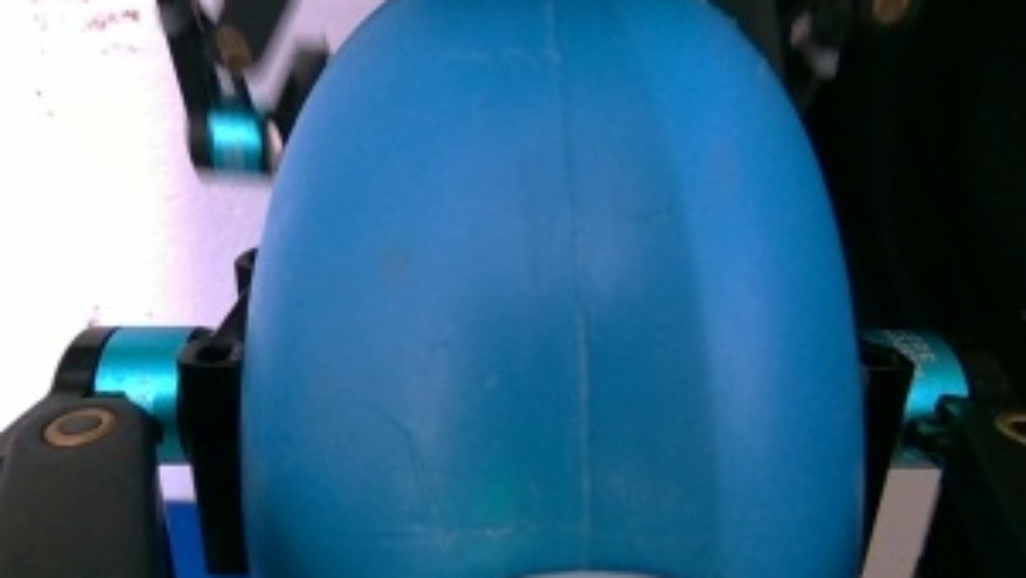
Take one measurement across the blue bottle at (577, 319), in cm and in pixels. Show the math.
Physical size: about 5.9 cm
Endpoints: (249, 319), (851, 319)
Size in pixels = 851 - 249 = 602 px
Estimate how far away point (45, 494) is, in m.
0.06
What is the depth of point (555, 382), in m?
0.06
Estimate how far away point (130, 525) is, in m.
0.06
